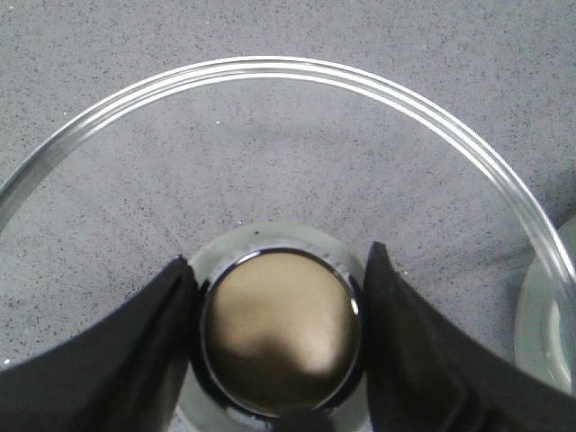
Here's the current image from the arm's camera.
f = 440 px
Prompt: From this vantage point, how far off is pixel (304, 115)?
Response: About 0.398m

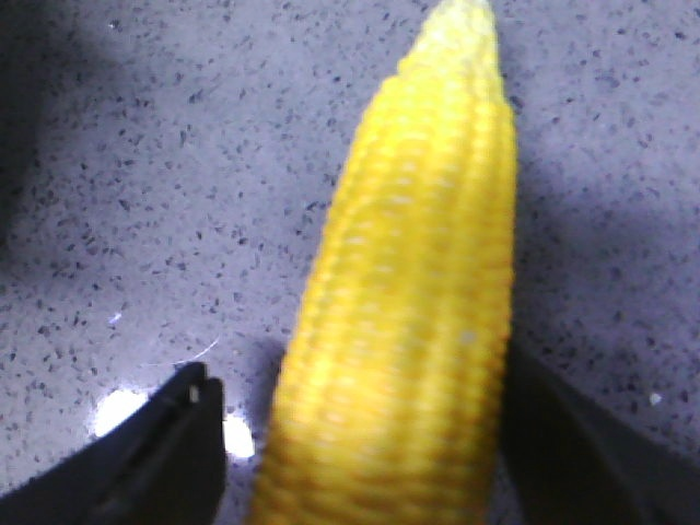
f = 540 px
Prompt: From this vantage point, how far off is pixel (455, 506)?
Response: About 0.091m

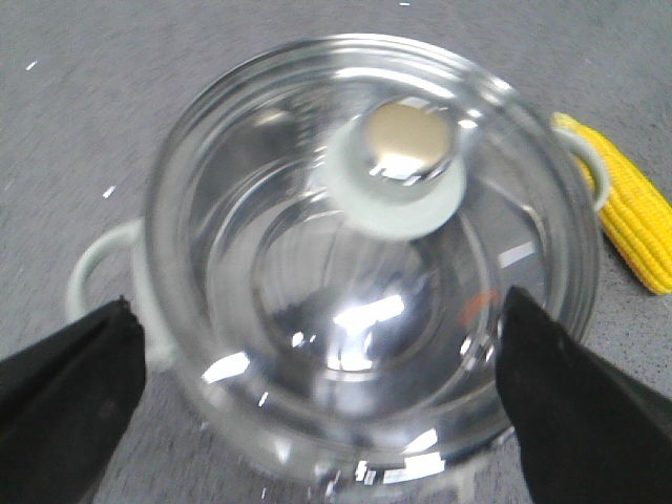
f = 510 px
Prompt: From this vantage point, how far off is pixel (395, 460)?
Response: About 0.222m

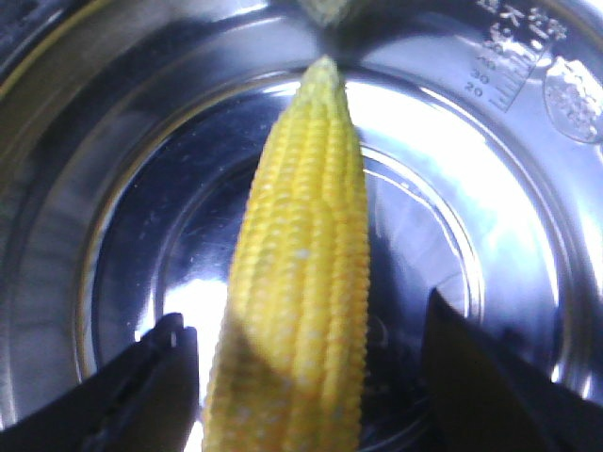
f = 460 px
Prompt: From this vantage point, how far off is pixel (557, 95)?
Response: About 0.140m

